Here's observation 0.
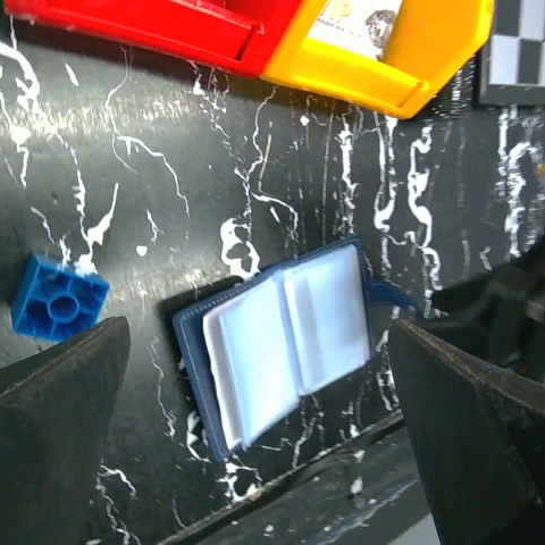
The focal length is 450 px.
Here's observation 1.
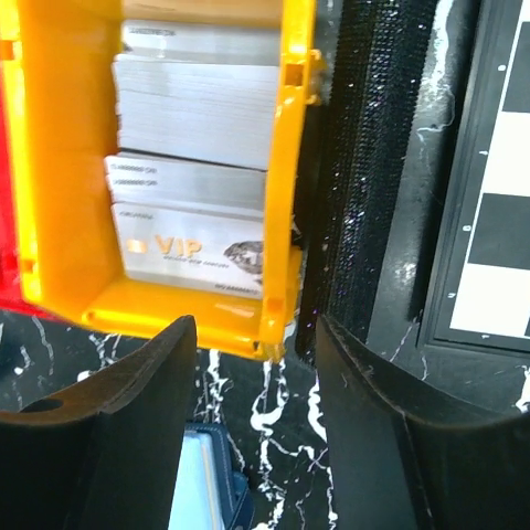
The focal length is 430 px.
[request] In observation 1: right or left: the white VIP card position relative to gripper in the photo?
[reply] Left.
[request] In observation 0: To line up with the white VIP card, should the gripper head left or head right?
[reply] Right.
